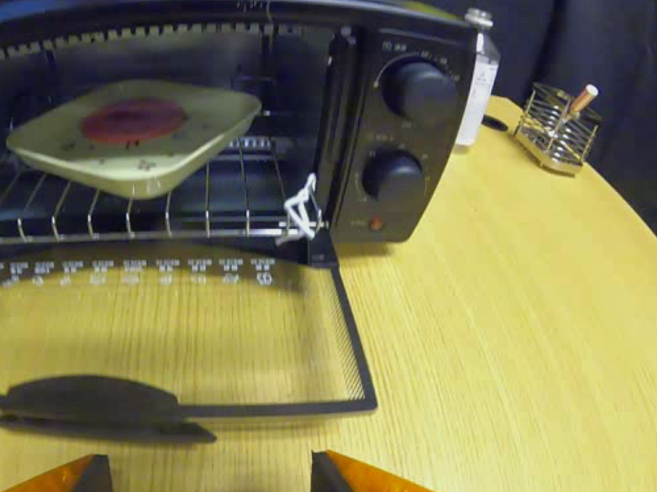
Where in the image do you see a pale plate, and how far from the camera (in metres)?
(140, 141), 0.244 metres

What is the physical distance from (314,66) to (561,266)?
0.946ft

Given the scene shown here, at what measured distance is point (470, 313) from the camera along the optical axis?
29.8cm

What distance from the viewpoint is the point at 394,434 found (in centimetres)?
21.9

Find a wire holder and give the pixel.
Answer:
(554, 130)

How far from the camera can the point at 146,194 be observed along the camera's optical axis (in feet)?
0.739

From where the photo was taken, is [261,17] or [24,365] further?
[24,365]

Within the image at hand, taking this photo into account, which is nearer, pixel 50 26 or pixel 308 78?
pixel 50 26

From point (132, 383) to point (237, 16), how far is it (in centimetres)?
20.1

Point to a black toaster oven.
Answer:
(416, 142)

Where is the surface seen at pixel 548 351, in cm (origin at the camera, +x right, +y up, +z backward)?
(16.9, -8.0, -28.2)

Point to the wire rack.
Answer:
[140, 209]

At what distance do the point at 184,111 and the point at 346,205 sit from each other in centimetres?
13.6

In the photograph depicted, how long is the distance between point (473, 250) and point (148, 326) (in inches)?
10.38

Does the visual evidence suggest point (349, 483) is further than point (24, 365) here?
No

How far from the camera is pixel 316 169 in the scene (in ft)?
0.837

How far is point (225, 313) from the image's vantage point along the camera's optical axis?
10.25 inches

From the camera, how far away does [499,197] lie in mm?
428

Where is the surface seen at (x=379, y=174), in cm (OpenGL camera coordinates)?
(3.1, 4.7, -24.7)

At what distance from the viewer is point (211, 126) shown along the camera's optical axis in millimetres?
266

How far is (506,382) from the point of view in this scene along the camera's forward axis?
0.258 m

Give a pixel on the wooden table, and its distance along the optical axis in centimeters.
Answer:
(535, 354), 27.9 centimeters
